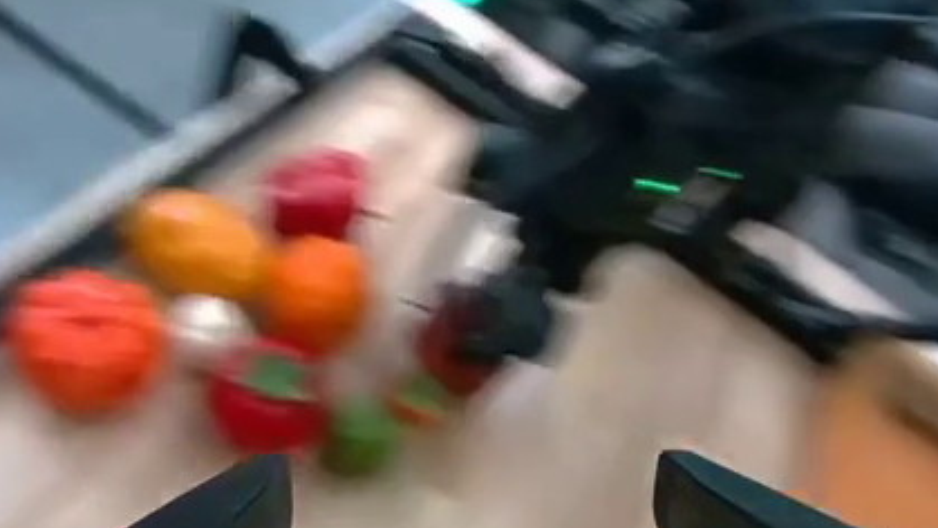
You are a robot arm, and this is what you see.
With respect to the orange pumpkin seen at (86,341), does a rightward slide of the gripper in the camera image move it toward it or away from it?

Away from it.

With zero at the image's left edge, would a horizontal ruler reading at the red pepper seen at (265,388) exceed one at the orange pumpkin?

Yes.

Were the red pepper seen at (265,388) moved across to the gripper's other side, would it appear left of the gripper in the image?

No.

